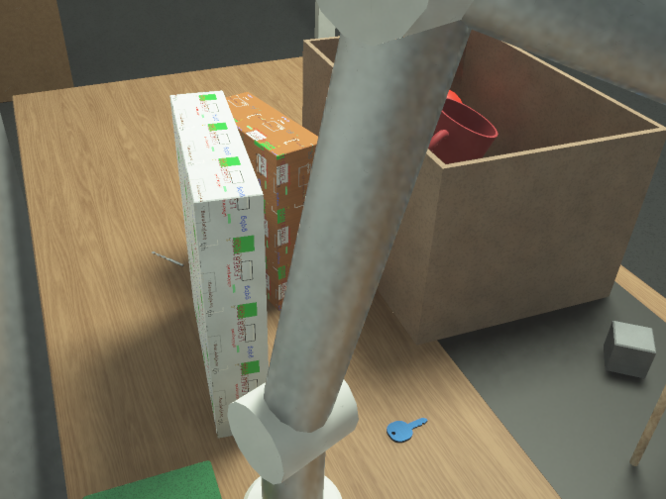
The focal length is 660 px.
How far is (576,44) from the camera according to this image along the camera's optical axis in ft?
0.74

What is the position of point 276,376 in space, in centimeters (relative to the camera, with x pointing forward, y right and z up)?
(40.5, -3.5, -7.8)

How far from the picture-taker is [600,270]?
2.562 ft

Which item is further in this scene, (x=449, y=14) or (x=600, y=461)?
(x=600, y=461)

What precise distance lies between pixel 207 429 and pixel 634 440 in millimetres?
405

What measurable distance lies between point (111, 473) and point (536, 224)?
481 millimetres

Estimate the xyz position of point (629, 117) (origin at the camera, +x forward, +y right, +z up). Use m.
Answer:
(0.726, 0.317, 0.142)

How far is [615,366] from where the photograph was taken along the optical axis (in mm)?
706

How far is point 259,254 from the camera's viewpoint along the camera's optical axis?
1.674ft

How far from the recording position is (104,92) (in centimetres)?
128.3

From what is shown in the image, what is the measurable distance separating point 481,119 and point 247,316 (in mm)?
446

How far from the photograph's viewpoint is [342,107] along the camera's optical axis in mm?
266

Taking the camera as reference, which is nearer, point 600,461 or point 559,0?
point 559,0

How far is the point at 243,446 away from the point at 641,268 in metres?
1.75

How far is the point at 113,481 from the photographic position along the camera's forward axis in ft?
1.89

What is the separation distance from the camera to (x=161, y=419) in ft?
2.08

